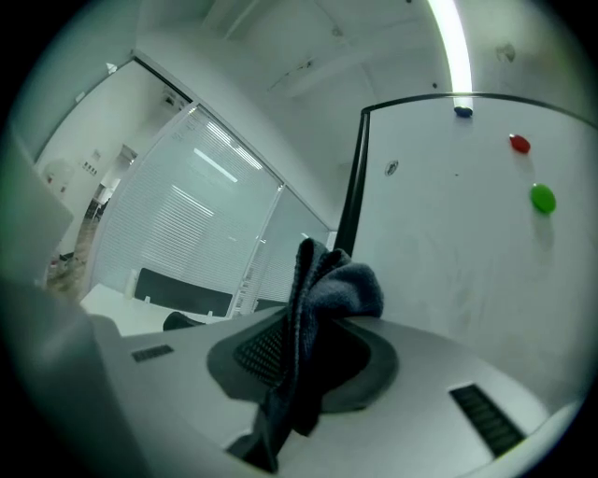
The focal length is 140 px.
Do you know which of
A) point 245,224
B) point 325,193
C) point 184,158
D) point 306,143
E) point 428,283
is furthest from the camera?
point 325,193

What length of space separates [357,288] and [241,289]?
1.497 metres

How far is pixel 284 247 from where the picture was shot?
1.739 metres

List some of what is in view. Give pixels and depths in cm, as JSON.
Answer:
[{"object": "cloth", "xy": [328, 287], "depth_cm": 8.7}]

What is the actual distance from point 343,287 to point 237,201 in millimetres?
1411

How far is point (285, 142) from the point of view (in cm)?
159.2

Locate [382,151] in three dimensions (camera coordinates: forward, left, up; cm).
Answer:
(14.9, -9.9, 11.2)

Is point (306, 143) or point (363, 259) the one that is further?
point (306, 143)

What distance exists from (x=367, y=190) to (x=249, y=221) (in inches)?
54.68

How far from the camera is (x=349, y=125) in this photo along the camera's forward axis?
70.64 inches

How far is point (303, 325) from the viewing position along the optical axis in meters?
0.078

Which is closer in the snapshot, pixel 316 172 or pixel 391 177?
pixel 391 177

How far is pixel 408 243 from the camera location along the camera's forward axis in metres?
0.095

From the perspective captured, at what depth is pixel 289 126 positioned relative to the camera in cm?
159.4

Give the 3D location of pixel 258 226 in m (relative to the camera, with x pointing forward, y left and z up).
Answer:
(1.450, 0.494, 0.143)

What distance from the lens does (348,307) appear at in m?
0.086

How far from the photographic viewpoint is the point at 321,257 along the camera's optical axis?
0.096m

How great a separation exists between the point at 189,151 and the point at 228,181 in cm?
43.4
